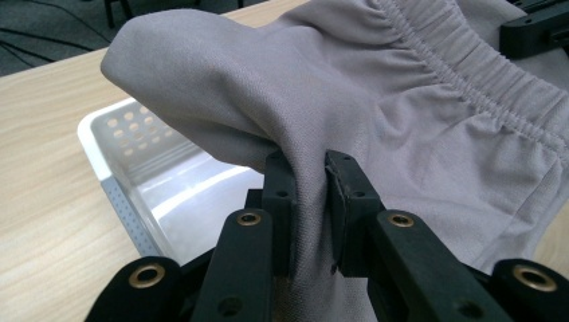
**In terms of distance to the camera, which is greater: pixel (164, 94) or pixel (521, 192)? Reply in plain English.**
Probably pixel (521, 192).

**Compare the depth of pixel (524, 89) and pixel (58, 209); which is closer to the camera? Reply in plain English.**
Pixel (524, 89) is in front.

**how far is it the elastic waistband @ (456, 63) to pixel (381, 15)
Reply in plain English.**
I'd say 52 mm.

**How far into the scene is the elastic waistband @ (456, 63), counting from the camera? Reply in plain English.**
Depth: 167 mm.

**Tell me the distance from the camera to pixel (137, 116). Reply in plain English.**
Roughly 274 mm.

**Is it pixel (381, 15) or pixel (286, 285) that's farther from the camera? Reply in plain English.**
Pixel (381, 15) lies farther out.

